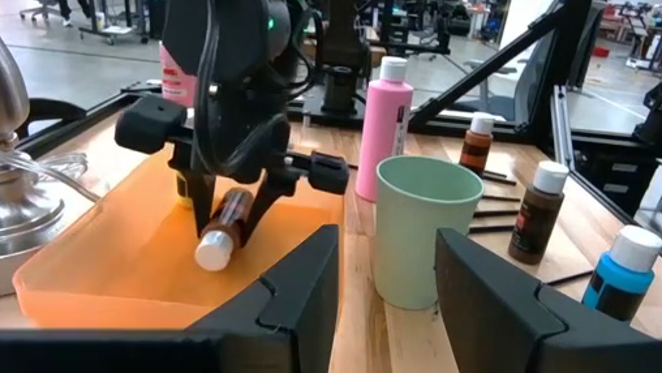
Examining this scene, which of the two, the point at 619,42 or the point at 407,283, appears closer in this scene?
the point at 407,283

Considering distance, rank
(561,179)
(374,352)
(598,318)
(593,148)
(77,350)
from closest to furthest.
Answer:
1. (77,350)
2. (598,318)
3. (374,352)
4. (561,179)
5. (593,148)

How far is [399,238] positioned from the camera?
0.33 m

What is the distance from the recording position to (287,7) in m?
0.29

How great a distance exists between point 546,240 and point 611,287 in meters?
0.16

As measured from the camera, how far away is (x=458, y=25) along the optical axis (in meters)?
2.19

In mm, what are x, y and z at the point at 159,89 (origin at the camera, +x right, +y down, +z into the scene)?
(-355, -202, 887)

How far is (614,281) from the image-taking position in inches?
12.06

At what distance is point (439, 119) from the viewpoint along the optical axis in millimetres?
938

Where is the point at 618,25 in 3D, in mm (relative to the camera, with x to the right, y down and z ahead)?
(2850, -1596, 3992)

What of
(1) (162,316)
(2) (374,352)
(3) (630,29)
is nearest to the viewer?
(1) (162,316)

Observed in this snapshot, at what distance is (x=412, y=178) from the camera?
1.244ft

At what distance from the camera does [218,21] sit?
0.795 ft

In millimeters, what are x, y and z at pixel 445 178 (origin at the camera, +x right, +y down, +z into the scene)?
(104, -8, 378)

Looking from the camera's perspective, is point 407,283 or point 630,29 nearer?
point 407,283

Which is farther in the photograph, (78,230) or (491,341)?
(78,230)

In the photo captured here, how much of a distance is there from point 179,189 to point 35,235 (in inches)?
5.63

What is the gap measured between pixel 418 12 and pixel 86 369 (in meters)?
2.83

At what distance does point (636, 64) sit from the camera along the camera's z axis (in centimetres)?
399.1

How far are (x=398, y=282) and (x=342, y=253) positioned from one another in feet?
0.31

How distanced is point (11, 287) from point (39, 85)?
3.12 meters

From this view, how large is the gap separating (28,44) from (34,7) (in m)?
0.87

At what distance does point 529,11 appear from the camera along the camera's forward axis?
3.67 m
